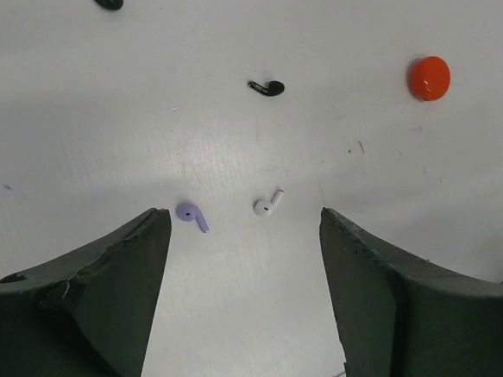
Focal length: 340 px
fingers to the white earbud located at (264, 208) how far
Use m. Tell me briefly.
roughly 0.169 meters
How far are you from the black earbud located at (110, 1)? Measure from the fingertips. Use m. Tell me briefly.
Approximately 0.208 meters.
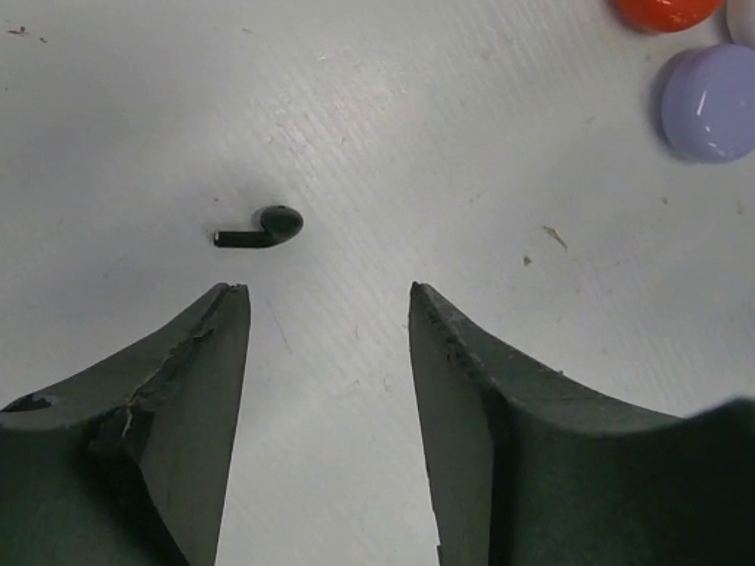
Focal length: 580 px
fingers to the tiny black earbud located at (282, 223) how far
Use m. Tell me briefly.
roughly 0.064 meters
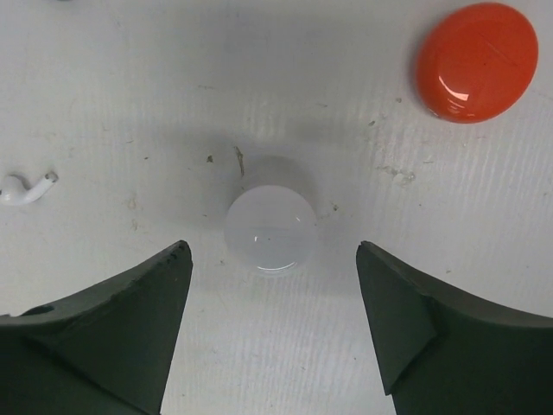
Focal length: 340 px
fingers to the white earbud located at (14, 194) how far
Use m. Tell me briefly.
roughly 0.155 meters
